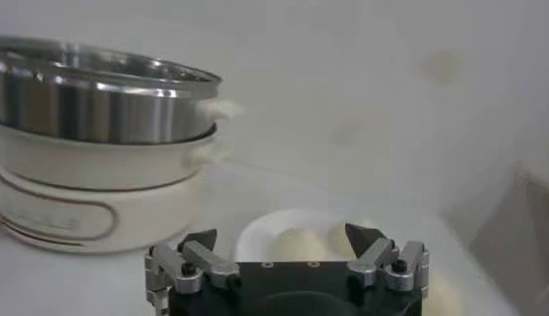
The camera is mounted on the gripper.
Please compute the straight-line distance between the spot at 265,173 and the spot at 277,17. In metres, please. 0.350 m
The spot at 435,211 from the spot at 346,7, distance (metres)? 0.490 m
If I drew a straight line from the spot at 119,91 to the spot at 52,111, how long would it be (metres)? 0.063 m
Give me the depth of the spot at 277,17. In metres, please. 0.690 m
